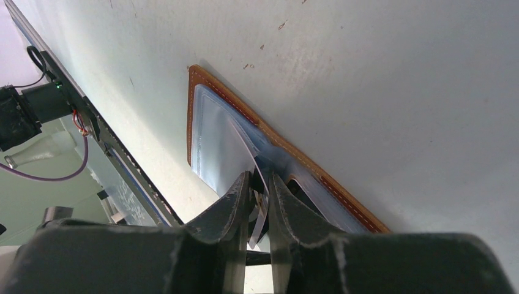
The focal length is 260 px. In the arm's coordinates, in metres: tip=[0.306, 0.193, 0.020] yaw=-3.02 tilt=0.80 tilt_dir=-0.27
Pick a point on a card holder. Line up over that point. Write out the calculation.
Card holder: pixel (233, 139)
Spot straight below the gripper: (258, 176)
Gap right in the picture ~ -0.022 m
Gap up in the picture ~ 0.015 m
Picture right, in the arm's axes = (cos(yaw), sin(yaw)) = (cos(-3.02), sin(-3.02)) = (-0.993, -0.121)
Picture up, in the arm's axes = (-sin(yaw), cos(yaw)) = (0.121, -0.993)
Move = gap right * picture right + gap up * picture up = -0.022 * (-0.993, -0.121) + 0.015 * (0.121, -0.993) = (0.024, -0.012) m
Goal = tip + move = (0.306, 0.193) + (0.024, -0.012) = (0.330, 0.181) m
Distance to move = sqrt(0.024**2 + (-0.012)**2) = 0.027 m
Lined up to begin with (within 0.02 m)? 0.027 >= 0.02, so no
